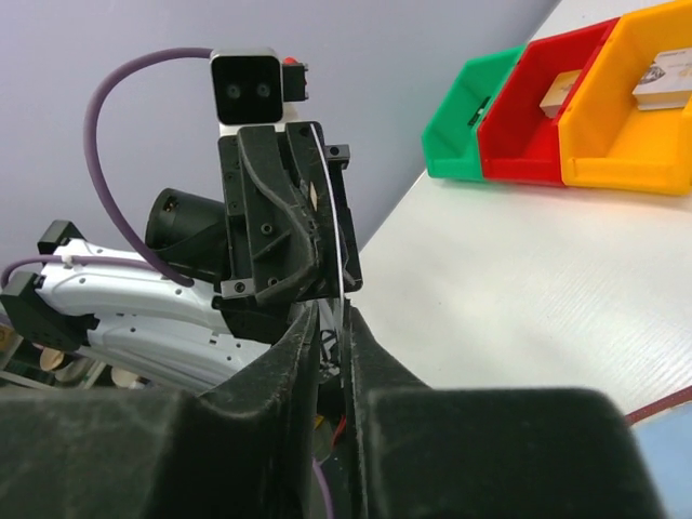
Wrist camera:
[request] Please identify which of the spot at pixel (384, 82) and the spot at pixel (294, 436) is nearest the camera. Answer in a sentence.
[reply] Measured from the camera, the closer of the spot at pixel (384, 82) and the spot at pixel (294, 436) is the spot at pixel (294, 436).
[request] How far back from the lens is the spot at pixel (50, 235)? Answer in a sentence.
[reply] From the lens, the spot at pixel (50, 235) is about 16.6 in away.
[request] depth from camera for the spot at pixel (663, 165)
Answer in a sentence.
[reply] By my estimate, the spot at pixel (663, 165) is 14.2 in from the camera.
